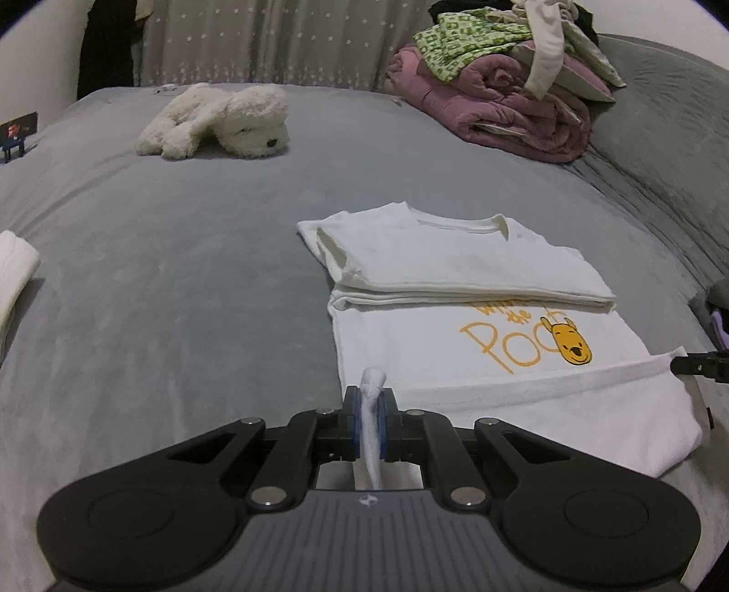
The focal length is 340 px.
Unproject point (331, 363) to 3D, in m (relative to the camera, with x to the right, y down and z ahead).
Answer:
(-0.024, 0.031, 0.222)

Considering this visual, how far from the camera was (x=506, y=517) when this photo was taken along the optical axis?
1.98 inches

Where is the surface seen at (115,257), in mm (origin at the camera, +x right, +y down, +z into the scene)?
(-234, -53, 248)

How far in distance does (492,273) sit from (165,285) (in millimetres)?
295

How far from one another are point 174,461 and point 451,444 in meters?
0.069

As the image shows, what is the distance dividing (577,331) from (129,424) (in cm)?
37.9

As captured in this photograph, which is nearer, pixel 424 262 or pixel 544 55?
pixel 424 262

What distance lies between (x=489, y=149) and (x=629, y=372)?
801mm

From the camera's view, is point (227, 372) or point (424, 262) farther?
point (424, 262)

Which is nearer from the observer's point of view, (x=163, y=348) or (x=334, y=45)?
(x=163, y=348)

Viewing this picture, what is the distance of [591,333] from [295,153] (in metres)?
0.499

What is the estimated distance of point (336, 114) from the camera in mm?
780

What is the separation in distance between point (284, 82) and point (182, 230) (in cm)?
215.6

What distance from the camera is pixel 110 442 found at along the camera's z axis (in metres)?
0.143

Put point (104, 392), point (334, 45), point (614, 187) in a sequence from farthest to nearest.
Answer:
point (334, 45), point (614, 187), point (104, 392)

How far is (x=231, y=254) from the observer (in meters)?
0.283

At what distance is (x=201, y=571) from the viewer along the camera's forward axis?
3.6cm

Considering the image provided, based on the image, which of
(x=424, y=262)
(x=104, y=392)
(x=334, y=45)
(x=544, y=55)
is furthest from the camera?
(x=334, y=45)

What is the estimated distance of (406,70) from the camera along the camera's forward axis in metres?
1.509

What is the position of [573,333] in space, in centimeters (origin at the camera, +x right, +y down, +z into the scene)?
(20.1, 1.8, 28.9)

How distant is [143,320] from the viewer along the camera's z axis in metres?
0.209

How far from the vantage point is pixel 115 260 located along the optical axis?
0.805 feet

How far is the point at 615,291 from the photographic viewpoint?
0.394 m
